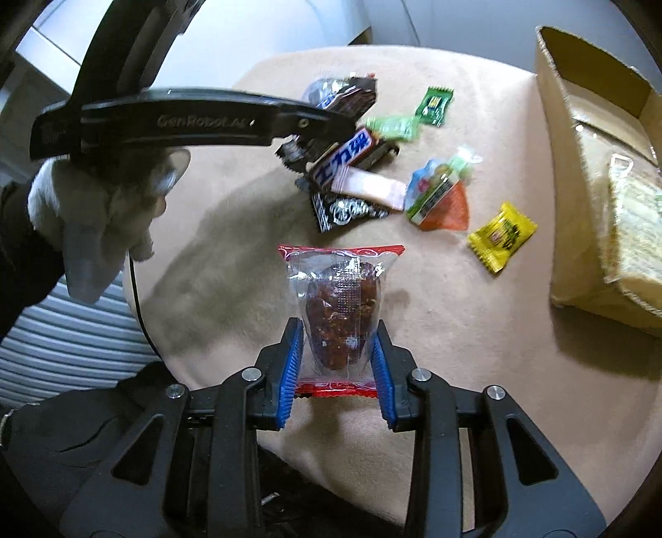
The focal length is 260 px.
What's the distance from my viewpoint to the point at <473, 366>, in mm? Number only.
121
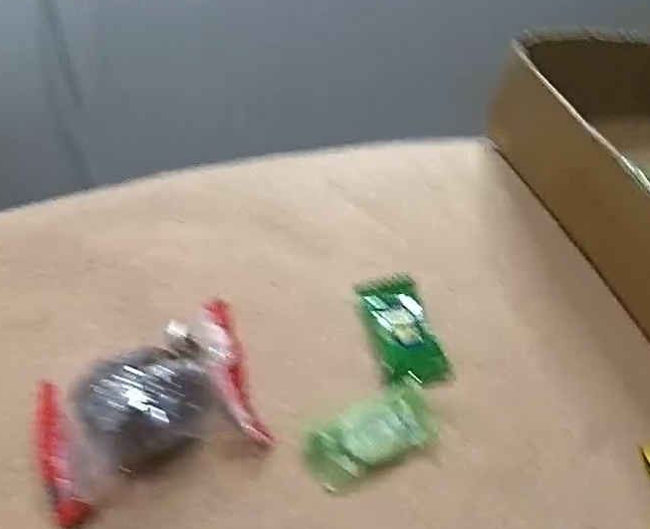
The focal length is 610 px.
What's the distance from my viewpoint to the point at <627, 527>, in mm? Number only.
182
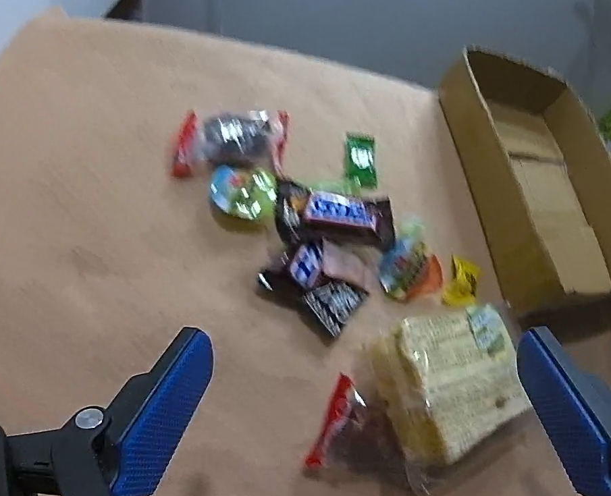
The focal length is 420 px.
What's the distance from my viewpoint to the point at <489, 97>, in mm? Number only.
405
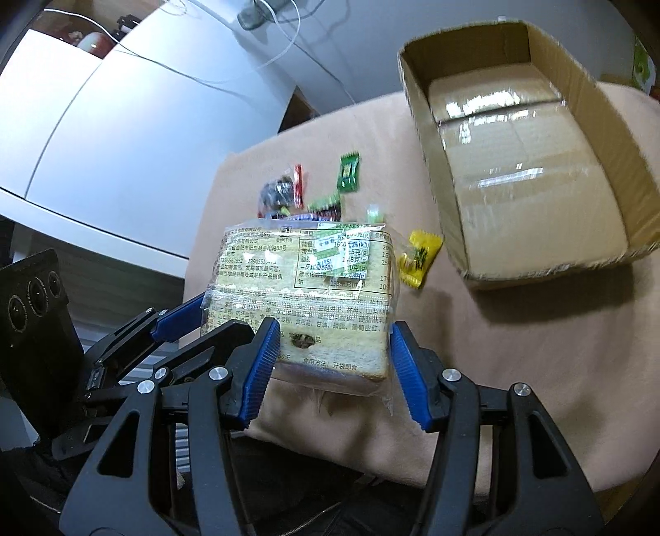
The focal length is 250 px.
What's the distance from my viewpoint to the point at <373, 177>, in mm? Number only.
255
